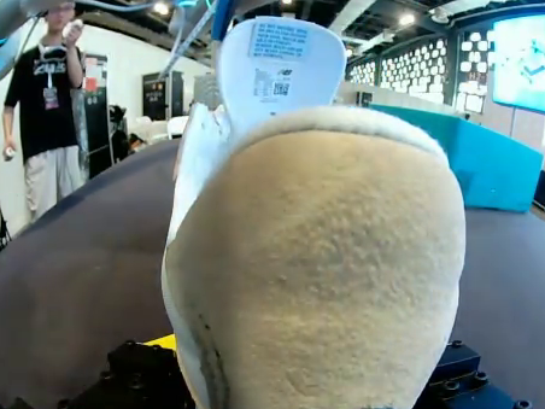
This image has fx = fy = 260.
What is the Euclidean distance between the shoe at (315, 281) and the tongue at (280, 63)?
A. 0.23 m
B. 0.13 m
C. 0.39 m
B.
For this image, determine the depth of point (181, 112).
A. 8.58 m
B. 2.38 m
C. 4.52 m
D. 1.25 m
C.
Using depth, how far is point (497, 357) from point (171, 88)?
A. 10.75 m
B. 46.12 m
C. 22.26 m
D. 5.19 m
D.
